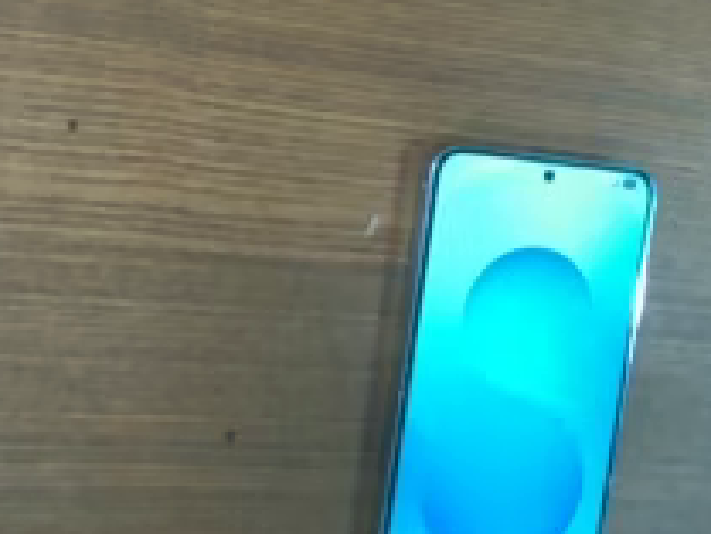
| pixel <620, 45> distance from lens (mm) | 323 |
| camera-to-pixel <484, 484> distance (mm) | 323 |
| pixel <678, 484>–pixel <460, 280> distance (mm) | 106 |
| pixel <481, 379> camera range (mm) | 317 |
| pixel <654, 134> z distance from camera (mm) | 331 |
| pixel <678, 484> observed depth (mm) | 355 |
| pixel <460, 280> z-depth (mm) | 311 |
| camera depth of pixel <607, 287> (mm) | 324 |
